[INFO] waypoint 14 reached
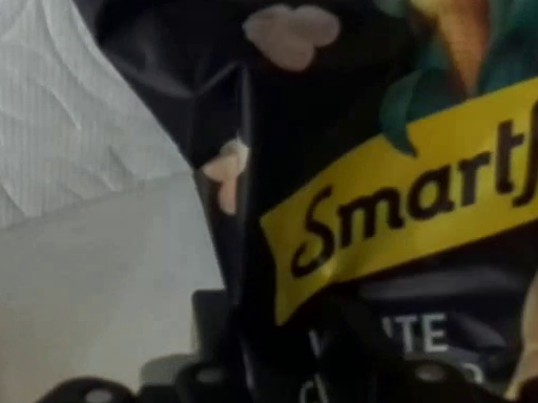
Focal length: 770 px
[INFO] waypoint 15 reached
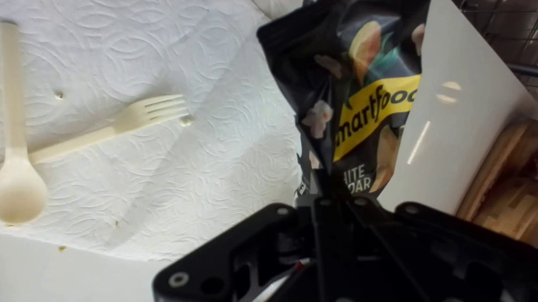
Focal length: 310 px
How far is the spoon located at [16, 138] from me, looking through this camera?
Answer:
Maybe 8.9 in.
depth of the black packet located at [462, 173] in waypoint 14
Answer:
Approximately 6.4 in.
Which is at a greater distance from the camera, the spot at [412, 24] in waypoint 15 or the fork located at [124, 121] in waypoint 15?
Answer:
The fork located at [124, 121] in waypoint 15 lies farther out.
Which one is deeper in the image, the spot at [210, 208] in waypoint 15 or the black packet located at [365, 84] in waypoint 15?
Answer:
The spot at [210, 208] in waypoint 15 is more distant.
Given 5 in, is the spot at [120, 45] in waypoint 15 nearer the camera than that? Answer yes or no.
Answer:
No.
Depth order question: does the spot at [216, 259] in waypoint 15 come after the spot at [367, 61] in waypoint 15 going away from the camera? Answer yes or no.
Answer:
No.
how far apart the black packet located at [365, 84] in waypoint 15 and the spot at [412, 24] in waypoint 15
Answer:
Close to 1.3 in.
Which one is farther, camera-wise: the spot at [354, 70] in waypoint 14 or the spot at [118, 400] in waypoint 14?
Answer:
I'd go with the spot at [354, 70] in waypoint 14.
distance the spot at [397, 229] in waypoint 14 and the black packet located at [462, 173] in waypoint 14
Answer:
My estimate is 0.7 in.
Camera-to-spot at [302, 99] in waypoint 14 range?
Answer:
The spot at [302, 99] in waypoint 14 sits about 5.8 in away.
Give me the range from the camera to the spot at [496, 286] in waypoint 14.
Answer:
6.7 in, roughly.
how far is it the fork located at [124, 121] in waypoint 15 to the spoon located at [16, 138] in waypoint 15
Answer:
Around 2.9 in, point to point.
